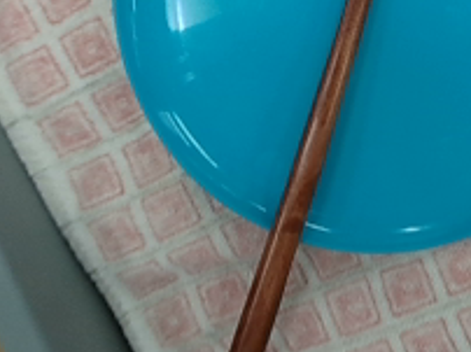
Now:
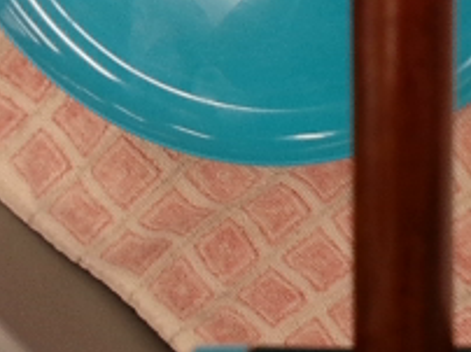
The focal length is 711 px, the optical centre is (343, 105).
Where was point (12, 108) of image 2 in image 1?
[90, 130]
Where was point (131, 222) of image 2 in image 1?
[160, 253]
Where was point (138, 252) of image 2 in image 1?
[149, 279]
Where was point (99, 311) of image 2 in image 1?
[92, 320]
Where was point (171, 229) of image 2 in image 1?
[185, 267]
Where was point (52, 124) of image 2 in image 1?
[119, 153]
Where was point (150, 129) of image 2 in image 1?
[215, 185]
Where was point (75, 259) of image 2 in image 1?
[89, 271]
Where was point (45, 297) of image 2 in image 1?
[60, 296]
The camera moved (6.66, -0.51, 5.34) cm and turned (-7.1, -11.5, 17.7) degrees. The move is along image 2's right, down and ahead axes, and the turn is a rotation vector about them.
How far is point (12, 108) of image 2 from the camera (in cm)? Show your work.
Same point in image 1: (90, 130)
Lens distortion: small
Without the rotation = (90, 130) rotated by (7.1, 11.5, -17.7) degrees = (246, 95)
Shift in x = 246 - 12 = 234 px
Pixels from centre = 246 - 343 = -97 px
Depth = (focal length * move right - pixels from centre * move ahead) / shift = (711 * 6.66 - (-97) * 5.34) / 234 = (4735.26 - (-517.98)) / 234 = 5253.24 / 234 = 22.4 cm
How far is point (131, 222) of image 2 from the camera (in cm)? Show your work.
Same point in image 1: (160, 253)
Lens distortion: small
Without the rotation = (160, 253) rotated by (7.1, 11.5, -17.7) degrees = (344, 186)
Shift in x = 344 - 131 = 213 px
Pixels from centre = 344 - 343 = 1 px
Depth = (focal length * move right - pixels from centre * move ahead) / shift = (711 * 6.66 - 1 * 5.34) / 213 = (4735.26 - 5.34) / 213 = 4729.92 / 213 = 22.2 cm
